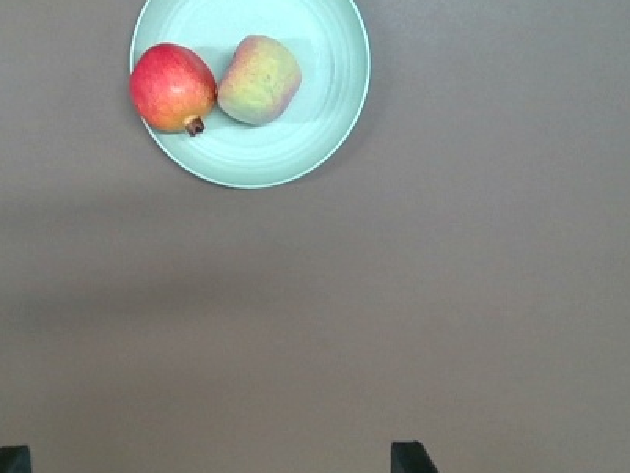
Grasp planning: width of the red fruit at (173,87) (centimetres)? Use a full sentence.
The red fruit at (173,87) is roughly 7.6 centimetres across.
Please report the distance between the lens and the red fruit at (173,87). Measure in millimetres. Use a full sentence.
Looking through the camera, the red fruit at (173,87) is about 518 millimetres away.
